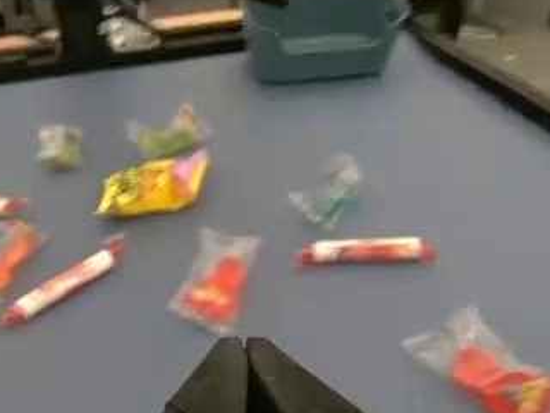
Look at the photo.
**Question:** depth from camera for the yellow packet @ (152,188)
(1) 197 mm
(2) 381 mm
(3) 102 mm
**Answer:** 2

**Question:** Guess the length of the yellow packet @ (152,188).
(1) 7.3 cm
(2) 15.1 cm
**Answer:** 1

